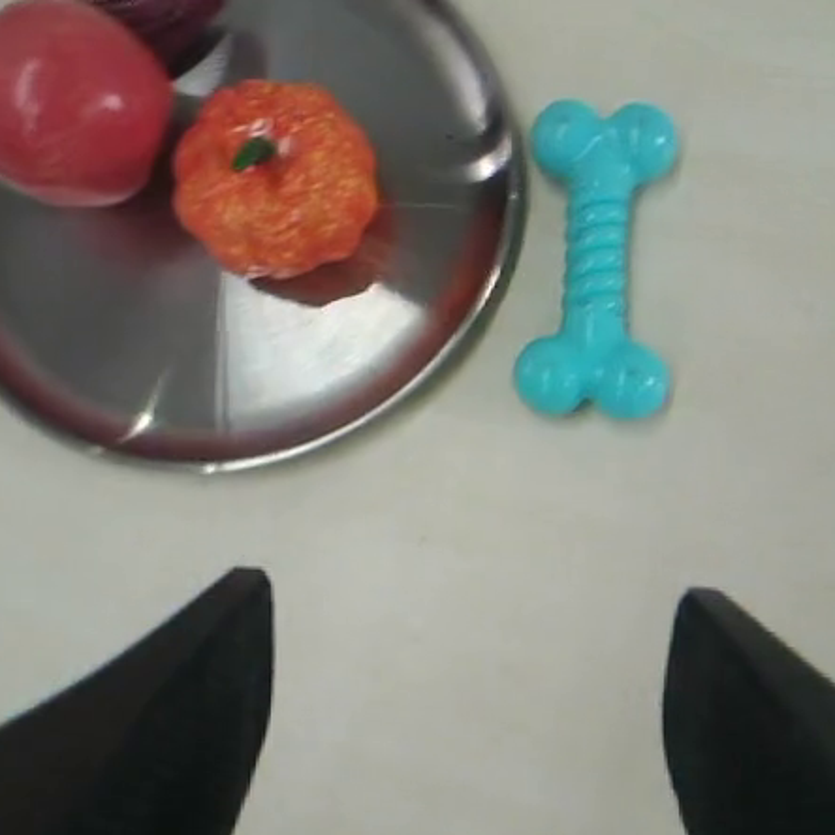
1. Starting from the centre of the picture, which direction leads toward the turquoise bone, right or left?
Right.
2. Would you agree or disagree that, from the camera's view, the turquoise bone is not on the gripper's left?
Agree.
